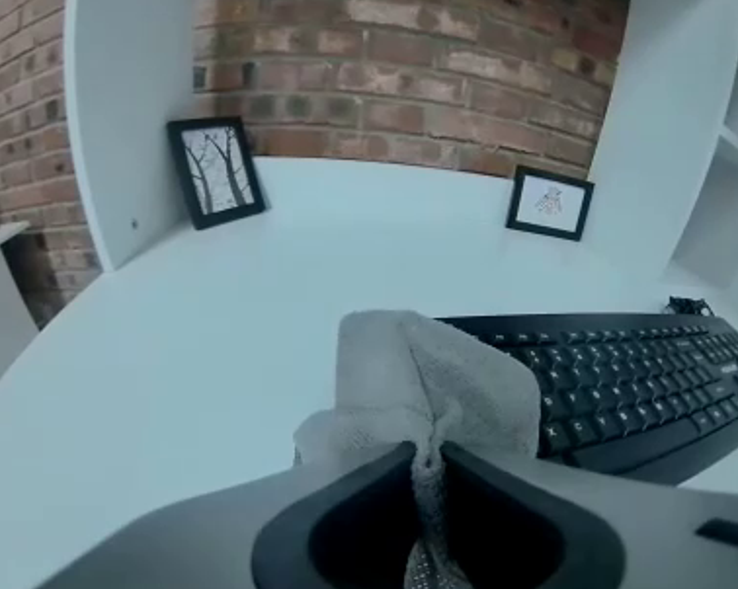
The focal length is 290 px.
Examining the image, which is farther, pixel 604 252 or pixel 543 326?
pixel 604 252

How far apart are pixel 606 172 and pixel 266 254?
1.823 feet

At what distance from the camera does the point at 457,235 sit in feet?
1.387

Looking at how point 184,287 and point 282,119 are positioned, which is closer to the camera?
point 184,287

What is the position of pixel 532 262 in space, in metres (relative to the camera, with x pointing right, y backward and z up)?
(0.220, -0.361, 0.046)

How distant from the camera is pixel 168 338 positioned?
21.4cm

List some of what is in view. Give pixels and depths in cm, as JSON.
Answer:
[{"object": "cloth", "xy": [422, 373], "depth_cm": 12.6}]

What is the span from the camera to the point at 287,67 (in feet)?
1.424

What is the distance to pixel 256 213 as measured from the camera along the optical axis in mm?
449

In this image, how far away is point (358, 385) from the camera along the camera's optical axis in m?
0.132

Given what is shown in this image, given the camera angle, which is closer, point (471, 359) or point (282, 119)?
point (471, 359)

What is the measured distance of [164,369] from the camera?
188 mm

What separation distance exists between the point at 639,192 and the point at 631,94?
175 mm

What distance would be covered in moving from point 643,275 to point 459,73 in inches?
18.05

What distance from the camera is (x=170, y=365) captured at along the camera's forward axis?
0.630ft

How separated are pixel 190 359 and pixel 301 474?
0.158 meters

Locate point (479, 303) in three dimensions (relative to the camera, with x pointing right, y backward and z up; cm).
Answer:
(10.4, -26.7, -0.8)

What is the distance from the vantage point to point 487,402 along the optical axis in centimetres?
12.2
